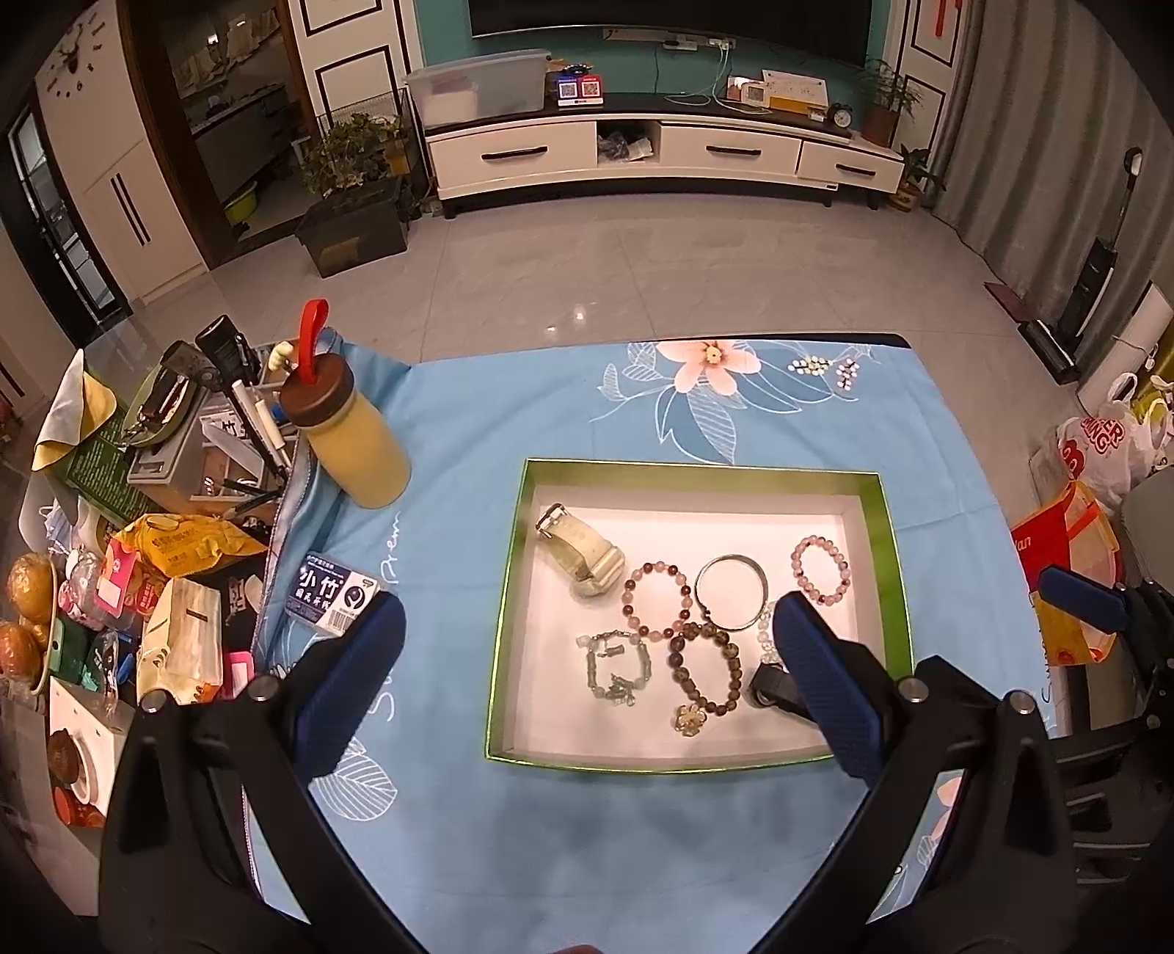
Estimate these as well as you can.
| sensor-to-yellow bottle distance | 31.8 cm. |
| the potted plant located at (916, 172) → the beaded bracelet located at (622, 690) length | 273.8 cm. |
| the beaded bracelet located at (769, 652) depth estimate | 30.6 cm. |
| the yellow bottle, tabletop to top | 13.7 cm. |
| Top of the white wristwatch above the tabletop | 6.4 cm. |
